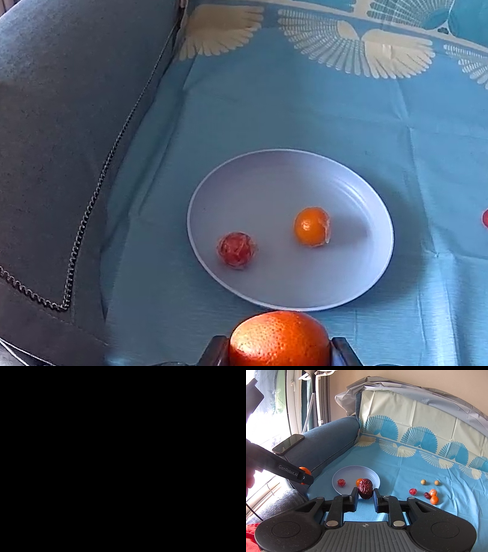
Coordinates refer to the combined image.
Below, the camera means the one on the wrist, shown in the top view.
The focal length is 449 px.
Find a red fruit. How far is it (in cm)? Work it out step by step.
Location: (235, 248)
Edge pixels: (217, 243), (253, 256)
Apparent size = sqrt((253 - 217)**2 + (256 - 243)**2) = 38 px
True size ~ 3.4 cm
Depth = focal length * true size / apparent size = 449 * 3.4 / 38 = 40.2 cm
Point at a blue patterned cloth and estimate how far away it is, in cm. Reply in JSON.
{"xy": [416, 127], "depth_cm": 58.7}
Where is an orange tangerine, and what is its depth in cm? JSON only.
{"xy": [278, 353], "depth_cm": 12.9}
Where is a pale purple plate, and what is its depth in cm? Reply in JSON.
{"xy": [272, 271], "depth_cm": 41.2}
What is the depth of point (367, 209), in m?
0.461
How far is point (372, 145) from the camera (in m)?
0.553
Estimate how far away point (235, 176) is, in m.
0.466
